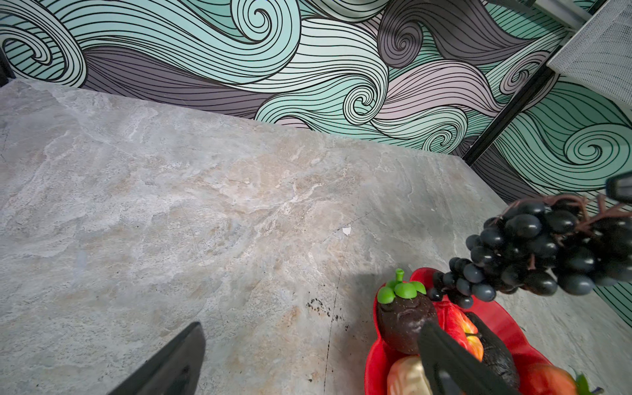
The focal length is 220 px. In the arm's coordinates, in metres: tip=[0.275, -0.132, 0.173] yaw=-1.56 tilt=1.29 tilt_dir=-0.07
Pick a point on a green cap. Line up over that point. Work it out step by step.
Green cap: at (406, 290)
Where the gripper would land: below the picture
Offset right in the picture ≈ 0.128 m
Offset up in the picture ≈ 0.073 m
Picture right, in the arm's axes = (cos(yaw), sin(yaw)) = (cos(-1.56), sin(-1.56)) = (0.011, -1.000)
Picture up, in the arm's axes = (-sin(yaw), cos(yaw)) = (1.000, 0.011)
Move = offset right * picture right + offset up * picture up = 0.128 * (0.011, -1.000) + 0.073 * (1.000, 0.011) = (0.074, -0.127) m
Goal = tip + move = (0.275, -0.132) + (0.074, -0.127) = (0.349, -0.259) m
Length of the move = sqrt(0.074^2 + (-0.127)^2) = 0.147 m
Lined up already (within 0.02 m)? 0.147 >= 0.02, so no
